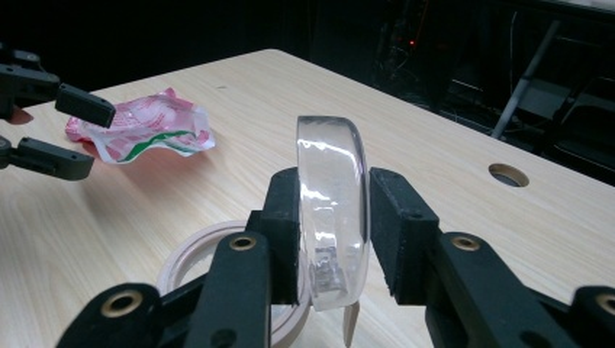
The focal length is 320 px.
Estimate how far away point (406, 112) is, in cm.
52.8
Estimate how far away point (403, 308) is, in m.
0.256
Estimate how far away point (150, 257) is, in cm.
27.4
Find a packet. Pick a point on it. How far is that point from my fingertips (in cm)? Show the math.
Where the fingertips would meet: at (331, 192), depth ≈ 11.2 cm
Packet: at (158, 121), depth ≈ 36.8 cm
Ahead = object depth − fingertip depth = 36.8 − 11.2 = 25.6 cm
Right of the fingertips ≈ -18.2 cm
Down from the fingertips ≈ -6.8 cm
Total distance = √(ahead² + right² + down²) = √(25.6² + (-18.2)² + (-6.8)²) = 32.1 cm
